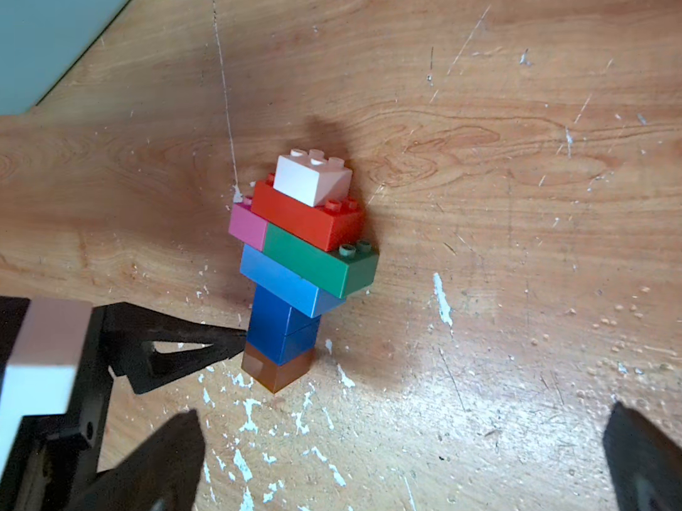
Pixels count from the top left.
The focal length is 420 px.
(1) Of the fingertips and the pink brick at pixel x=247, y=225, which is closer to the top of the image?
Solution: The pink brick at pixel x=247, y=225.
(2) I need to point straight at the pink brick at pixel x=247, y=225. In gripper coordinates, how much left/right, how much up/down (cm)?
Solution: 9.9cm to the left, 4.5cm down.
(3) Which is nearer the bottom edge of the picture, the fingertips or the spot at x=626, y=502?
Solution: The spot at x=626, y=502.
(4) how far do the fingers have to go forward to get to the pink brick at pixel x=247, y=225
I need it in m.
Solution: Roughly 0.162m.
